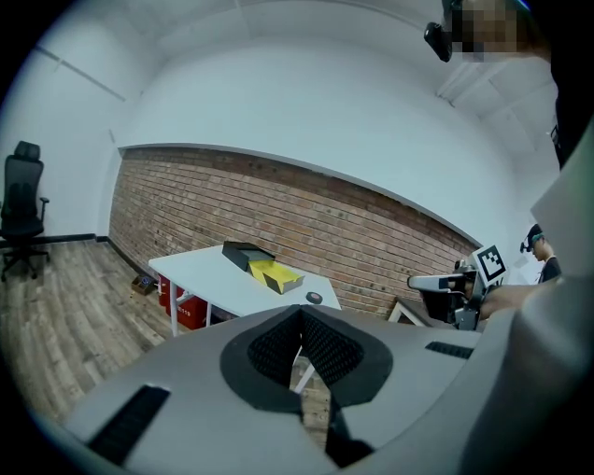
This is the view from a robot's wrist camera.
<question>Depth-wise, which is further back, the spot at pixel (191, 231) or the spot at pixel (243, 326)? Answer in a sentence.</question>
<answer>Of the two, the spot at pixel (191, 231) and the spot at pixel (243, 326), the farther is the spot at pixel (191, 231).</answer>
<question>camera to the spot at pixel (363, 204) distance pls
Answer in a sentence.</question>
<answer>The spot at pixel (363, 204) appears at a camera distance of 92.0 cm.</answer>
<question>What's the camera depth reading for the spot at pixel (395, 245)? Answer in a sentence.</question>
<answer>Looking through the camera, the spot at pixel (395, 245) is about 92.0 cm away.</answer>
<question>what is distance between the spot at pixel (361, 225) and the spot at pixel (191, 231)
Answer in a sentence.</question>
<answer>distance from the spot at pixel (361, 225) to the spot at pixel (191, 231) is roughly 131.3 cm</answer>
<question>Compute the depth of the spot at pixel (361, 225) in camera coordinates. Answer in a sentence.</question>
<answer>The spot at pixel (361, 225) sits 92.8 cm from the camera.</answer>
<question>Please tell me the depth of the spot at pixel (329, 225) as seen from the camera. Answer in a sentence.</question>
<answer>Along the camera's viewing axis, the spot at pixel (329, 225) is 94.1 cm out.</answer>
